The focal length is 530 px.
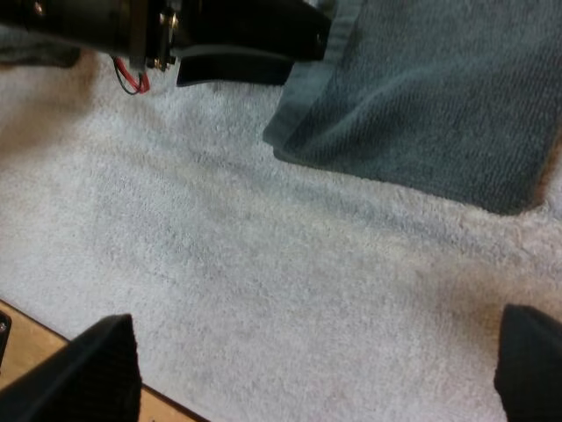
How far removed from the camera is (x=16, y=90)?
1.626 feet

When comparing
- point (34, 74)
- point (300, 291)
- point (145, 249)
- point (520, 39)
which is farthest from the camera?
point (34, 74)

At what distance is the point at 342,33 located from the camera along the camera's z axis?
12.60 inches

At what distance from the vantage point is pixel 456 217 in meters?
0.282

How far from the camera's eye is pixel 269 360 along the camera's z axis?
330mm

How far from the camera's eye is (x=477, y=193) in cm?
27.1

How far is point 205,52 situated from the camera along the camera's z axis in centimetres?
27.9

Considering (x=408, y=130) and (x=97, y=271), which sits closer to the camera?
(x=408, y=130)

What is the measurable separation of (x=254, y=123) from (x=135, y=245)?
0.425ft

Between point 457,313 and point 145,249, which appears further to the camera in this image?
point 145,249

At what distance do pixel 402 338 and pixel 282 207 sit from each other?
0.355 ft

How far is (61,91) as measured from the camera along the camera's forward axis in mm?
461

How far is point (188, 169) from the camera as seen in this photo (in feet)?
1.244

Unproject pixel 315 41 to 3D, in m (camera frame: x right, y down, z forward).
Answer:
(0.016, -0.100, 0.303)

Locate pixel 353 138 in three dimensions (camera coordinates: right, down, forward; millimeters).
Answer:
(37, -46, 300)

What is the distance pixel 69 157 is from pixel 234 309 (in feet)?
0.684

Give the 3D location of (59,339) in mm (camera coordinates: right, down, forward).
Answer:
(-183, 96, 432)

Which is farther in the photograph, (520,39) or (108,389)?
(520,39)

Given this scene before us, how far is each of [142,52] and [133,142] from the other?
0.149 metres

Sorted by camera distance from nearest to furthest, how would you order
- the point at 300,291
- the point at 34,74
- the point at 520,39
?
1. the point at 520,39
2. the point at 300,291
3. the point at 34,74

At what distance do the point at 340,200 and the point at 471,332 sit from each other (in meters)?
0.102

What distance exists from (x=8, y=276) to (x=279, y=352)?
0.283m

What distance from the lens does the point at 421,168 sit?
0.285m
